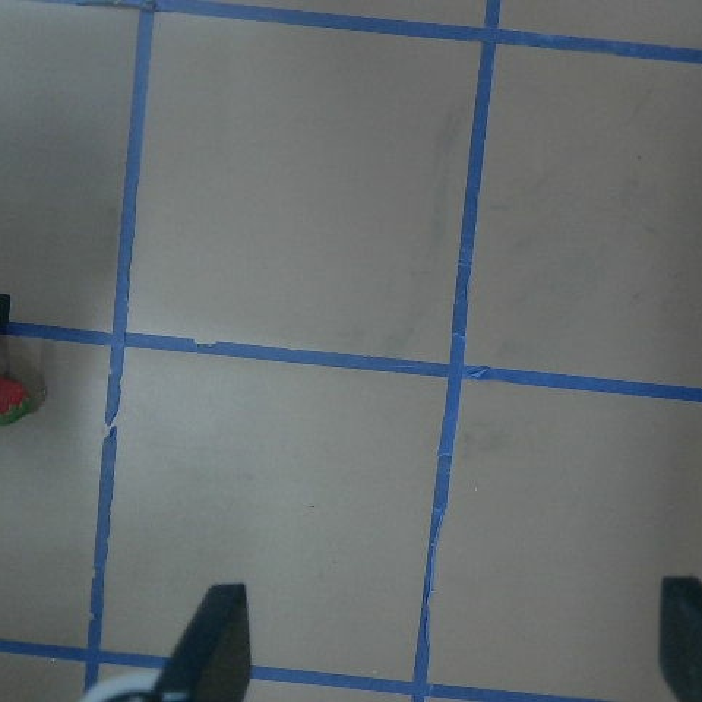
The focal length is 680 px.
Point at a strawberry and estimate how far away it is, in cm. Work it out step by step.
Location: (2, 401)
Endpoints: (2, 376), (2, 424)
Size in the image = 424 − 376 = 48 px
Actual size ≈ 3.3 cm
Distance from the camera = focal length × actual size ÷ size in the image = 680 × 3.3 ÷ 48 = 46.8 cm
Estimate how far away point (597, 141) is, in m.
0.48
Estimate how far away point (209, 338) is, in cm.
48.6
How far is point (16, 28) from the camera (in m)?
0.47
